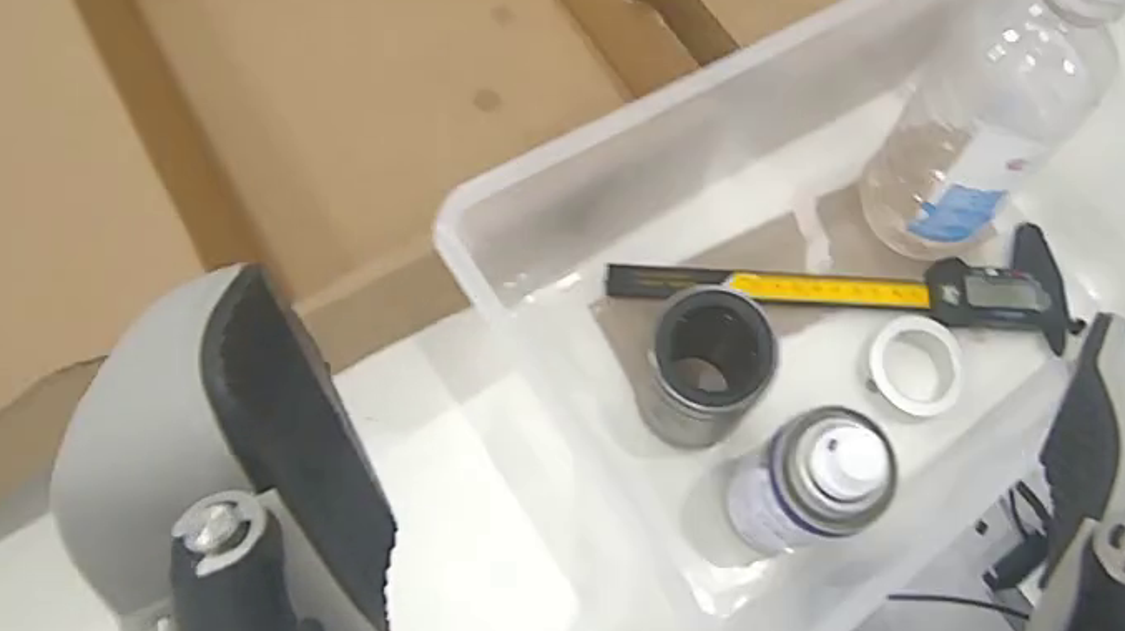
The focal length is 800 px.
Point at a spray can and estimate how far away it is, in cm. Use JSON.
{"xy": [816, 482], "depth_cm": 25.6}
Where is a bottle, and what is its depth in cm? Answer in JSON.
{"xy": [987, 112], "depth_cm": 30.5}
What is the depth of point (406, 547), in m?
0.324
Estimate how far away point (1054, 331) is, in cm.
39.5
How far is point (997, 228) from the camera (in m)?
0.426
